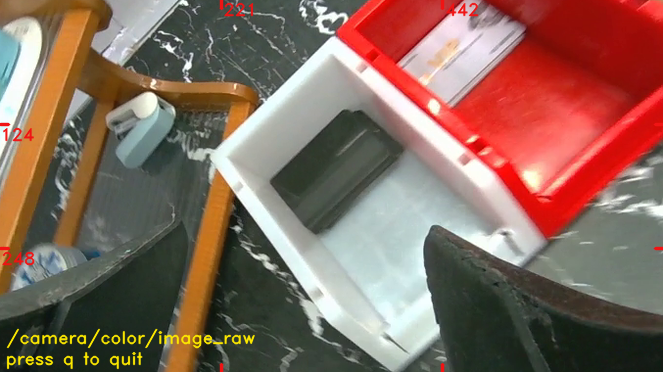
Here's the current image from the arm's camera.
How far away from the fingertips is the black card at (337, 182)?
~18.0 cm

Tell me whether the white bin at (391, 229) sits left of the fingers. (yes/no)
no

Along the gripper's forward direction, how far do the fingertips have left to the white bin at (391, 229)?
~9.1 cm

